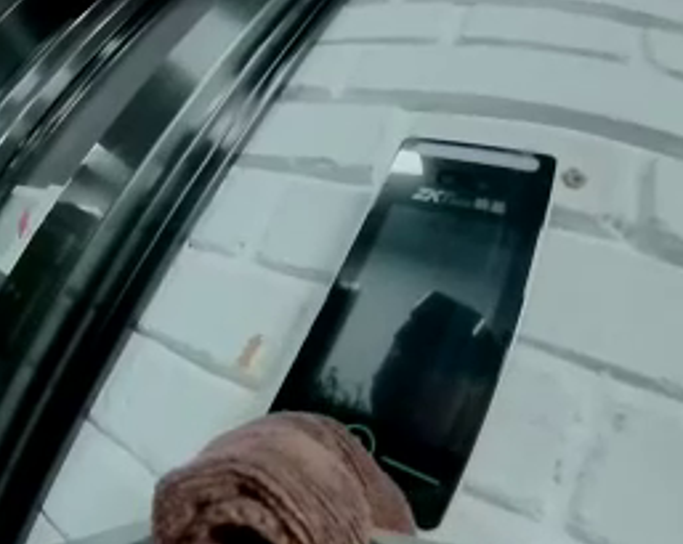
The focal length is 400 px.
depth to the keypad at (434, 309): 15 cm
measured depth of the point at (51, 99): 84 cm
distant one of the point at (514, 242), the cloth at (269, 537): the point at (514, 242)
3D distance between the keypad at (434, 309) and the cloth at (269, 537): 10 cm
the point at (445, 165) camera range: 18 cm
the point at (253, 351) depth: 19 cm
